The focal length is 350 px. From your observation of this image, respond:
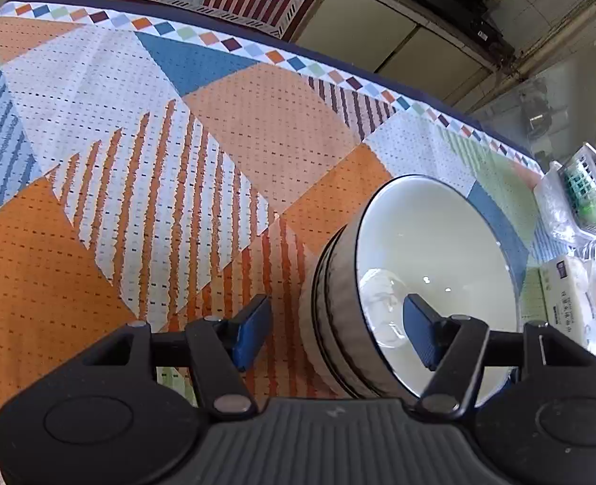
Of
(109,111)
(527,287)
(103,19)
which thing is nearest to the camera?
(109,111)

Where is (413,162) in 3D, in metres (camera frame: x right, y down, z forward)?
(0.118, -0.081, 0.341)

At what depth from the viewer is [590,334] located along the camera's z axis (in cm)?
29.7

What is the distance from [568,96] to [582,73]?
0.087 m

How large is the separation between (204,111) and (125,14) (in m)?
0.147

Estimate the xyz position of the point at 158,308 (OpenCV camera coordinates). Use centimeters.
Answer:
(-8.1, 3.9, 19.3)

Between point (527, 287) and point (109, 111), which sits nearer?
point (109, 111)

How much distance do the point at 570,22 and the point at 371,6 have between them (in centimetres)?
65.1

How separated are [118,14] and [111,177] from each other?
7.14 inches

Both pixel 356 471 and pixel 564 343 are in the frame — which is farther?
pixel 564 343

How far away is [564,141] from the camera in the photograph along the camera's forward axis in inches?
28.02

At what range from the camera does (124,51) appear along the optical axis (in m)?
0.241

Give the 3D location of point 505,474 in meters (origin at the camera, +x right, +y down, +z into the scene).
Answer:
(0.031, 0.038, 0.040)

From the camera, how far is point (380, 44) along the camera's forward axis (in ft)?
3.436

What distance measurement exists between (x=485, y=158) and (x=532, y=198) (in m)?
0.115

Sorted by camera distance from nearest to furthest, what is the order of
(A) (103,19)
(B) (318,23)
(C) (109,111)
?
(C) (109,111), (A) (103,19), (B) (318,23)

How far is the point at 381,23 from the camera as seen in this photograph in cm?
96.4

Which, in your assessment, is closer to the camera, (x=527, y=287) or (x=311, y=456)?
(x=311, y=456)

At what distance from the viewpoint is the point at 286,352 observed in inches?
8.53

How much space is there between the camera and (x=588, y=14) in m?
0.613

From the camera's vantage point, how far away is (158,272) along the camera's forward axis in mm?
200

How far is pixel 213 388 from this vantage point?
69mm

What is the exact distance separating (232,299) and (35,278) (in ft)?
0.412
